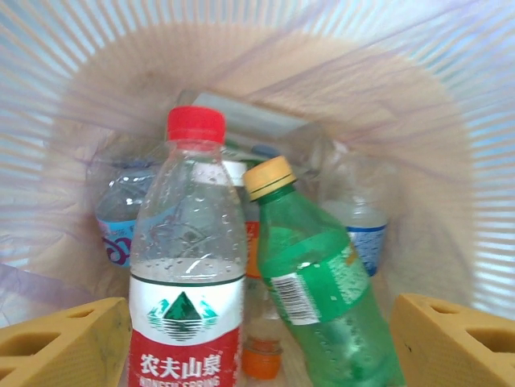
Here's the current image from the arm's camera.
> What is the longest measurement of the cap at <272, 173>?
That's around 2.9 cm.
> The bottle at <188, 260> and the green label at <314, 294>: which one is nearer to the camera?
Going with the bottle.
> Quick check: width of the cap at <272, 173>?
Around 1.7 cm, I'd say.
> If I'm looking through this camera, how far away is the cap at <272, 173>?
Looks like 18.4 cm.
